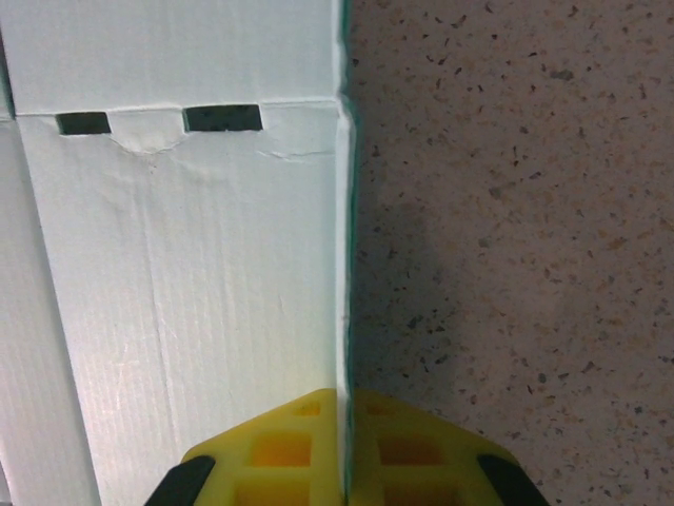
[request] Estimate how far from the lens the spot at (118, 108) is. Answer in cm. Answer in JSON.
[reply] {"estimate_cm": 10.0}
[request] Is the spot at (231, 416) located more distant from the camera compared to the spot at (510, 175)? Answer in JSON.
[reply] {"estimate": false}
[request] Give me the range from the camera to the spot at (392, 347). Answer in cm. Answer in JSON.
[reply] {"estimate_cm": 14.7}
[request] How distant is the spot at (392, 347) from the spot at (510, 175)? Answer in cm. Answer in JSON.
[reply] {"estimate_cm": 7.2}
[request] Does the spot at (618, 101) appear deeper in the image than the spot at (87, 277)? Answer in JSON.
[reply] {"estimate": true}
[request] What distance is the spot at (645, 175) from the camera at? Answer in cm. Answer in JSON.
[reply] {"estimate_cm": 13.6}
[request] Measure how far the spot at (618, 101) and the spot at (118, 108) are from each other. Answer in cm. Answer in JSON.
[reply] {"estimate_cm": 15.2}
